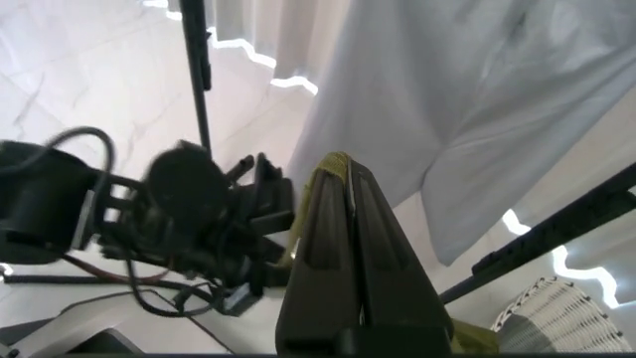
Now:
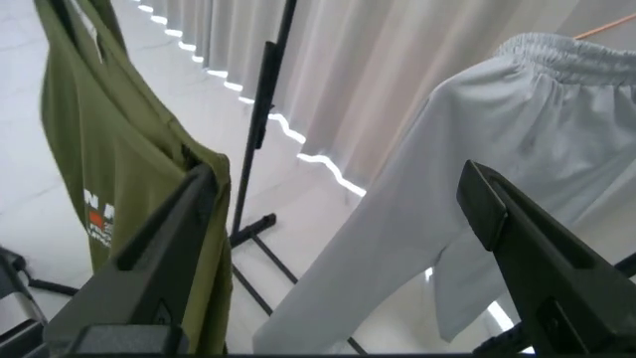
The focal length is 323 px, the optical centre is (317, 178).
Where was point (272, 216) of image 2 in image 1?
[249, 158]
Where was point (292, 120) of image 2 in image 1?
[257, 43]
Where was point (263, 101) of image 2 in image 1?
[194, 29]
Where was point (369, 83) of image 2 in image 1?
out of view
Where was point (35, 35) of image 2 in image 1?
out of view
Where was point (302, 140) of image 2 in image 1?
[273, 64]
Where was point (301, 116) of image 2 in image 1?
[265, 37]
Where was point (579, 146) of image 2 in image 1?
[593, 22]
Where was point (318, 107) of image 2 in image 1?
[278, 24]
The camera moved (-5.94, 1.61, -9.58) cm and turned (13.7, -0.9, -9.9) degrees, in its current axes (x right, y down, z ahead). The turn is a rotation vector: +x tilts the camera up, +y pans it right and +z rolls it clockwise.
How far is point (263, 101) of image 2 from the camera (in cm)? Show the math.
Same point in image 1: (194, 29)
Lens distortion: small
Corrected for the turn = (194, 29) rotated by (-13.7, 0.9, 9.9) degrees = (228, 99)
Shift in x = 228 - 263 = -35 px
Pixels from centre = 228 - 317 = -89 px
Depth = (focal length · move right - pixels from centre · move ahead) / shift = (323 · (-5.94) - (-89) · (-9.58)) / (-35) = (-1918.62 - 852.62) / (-35) = -2771.24 / (-35) = 79.2 cm
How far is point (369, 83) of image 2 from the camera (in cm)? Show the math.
Same point in image 1: out of view, so can't triangulate
Estimated depth ≈ 135.7 cm
